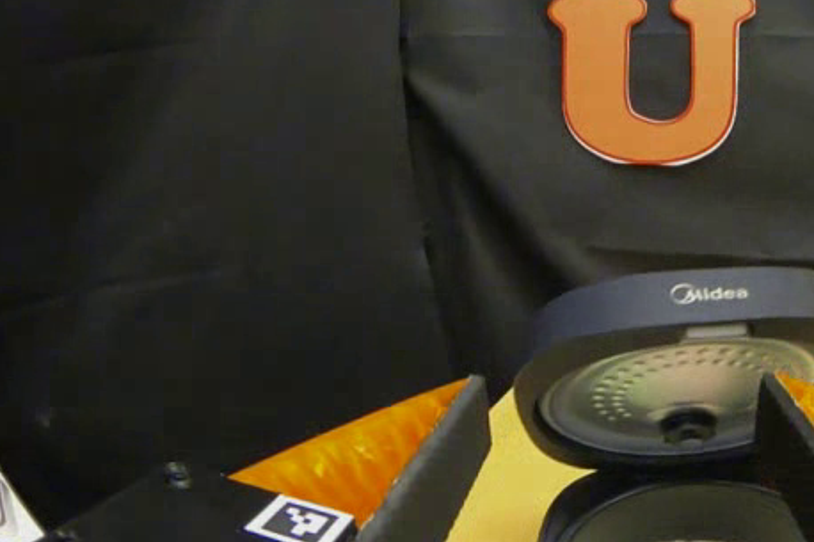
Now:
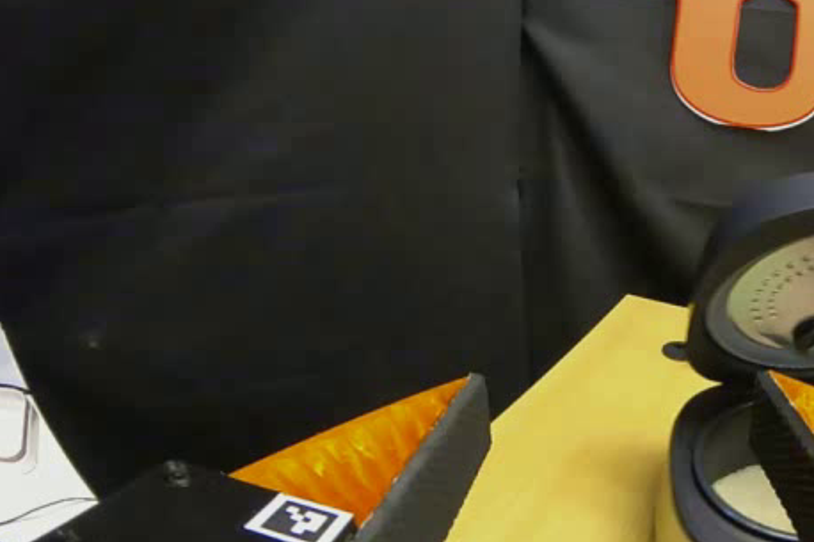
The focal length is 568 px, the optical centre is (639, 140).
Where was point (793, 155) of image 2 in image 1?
[706, 189]
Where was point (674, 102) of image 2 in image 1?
[570, 143]
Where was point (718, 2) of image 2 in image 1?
[606, 31]
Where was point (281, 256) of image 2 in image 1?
[194, 337]
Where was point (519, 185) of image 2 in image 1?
[429, 240]
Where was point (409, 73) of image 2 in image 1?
[290, 140]
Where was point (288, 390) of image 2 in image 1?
[230, 463]
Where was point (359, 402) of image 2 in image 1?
hidden
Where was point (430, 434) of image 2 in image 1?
on the gripper
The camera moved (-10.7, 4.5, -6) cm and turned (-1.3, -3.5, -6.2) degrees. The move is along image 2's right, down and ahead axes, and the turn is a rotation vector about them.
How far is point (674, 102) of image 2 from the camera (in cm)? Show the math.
In image 1: (570, 143)
Lens distortion: small
Corrected for the turn = (570, 143) rotated by (1.3, 3.5, 6.2) degrees = (606, 125)
Parallax in x = 606 - 674 = -68 px
Pixels from centre = 606 - 639 = -33 px
Depth = (focal length * move right - pixels from centre * move ahead) / parallax = (568 * (-10.7) - (-33) * (-6)) / (-68) = (-6077.6 - 198) / (-68) = -6275.6 / (-68) = 92.3 cm
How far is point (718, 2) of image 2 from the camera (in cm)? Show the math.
In image 1: (606, 31)
Lens distortion: too large to triangulate
Depth by eye ~ 88.7 cm
